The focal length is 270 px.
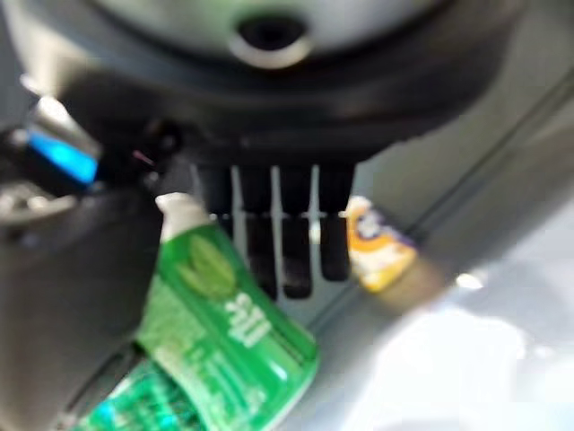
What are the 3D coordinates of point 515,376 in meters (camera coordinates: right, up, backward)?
(0.098, -0.065, -0.115)

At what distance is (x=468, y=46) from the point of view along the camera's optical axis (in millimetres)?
46

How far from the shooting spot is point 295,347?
9.2 cm

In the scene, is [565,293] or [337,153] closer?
[337,153]

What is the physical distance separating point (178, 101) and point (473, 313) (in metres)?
0.136

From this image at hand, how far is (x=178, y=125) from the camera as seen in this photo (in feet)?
0.201

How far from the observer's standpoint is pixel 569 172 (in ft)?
0.397

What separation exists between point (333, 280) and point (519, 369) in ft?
0.292

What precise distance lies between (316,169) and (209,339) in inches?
2.89

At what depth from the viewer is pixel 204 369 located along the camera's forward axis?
0.282 ft

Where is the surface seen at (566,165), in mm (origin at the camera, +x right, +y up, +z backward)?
(137, 29, -130)

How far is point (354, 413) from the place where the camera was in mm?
131

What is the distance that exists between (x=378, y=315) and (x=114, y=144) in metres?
0.154

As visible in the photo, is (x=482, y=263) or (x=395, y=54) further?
(x=482, y=263)

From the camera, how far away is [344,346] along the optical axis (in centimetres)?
16.1

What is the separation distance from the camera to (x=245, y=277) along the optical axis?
0.096 m

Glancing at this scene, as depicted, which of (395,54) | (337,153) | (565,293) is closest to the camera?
(395,54)

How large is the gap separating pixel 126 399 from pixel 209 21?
0.111 m

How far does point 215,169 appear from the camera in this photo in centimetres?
9.4

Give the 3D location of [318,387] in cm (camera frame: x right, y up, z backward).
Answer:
(1.7, -8.4, -14.0)

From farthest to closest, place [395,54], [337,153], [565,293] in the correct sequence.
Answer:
[565,293] → [337,153] → [395,54]

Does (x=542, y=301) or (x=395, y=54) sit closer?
(x=395, y=54)

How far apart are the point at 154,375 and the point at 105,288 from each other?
0.046 m
